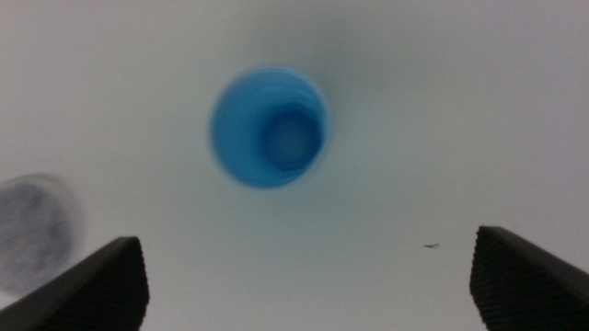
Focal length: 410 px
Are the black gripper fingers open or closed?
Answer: Open
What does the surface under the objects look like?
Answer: A plain, pale grey-white surface
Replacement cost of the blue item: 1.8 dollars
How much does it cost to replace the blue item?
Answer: 1.8 dollars
Please estimate how far the cup @ <270, 128> lies ahead of the gripper tips along its pointing axis. I need it in cm.
Answer: Around 18.8 cm.
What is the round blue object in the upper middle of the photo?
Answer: It looks like a blue cup.
Align with the cup @ <270, 128>: left or right?
Answer: Left.
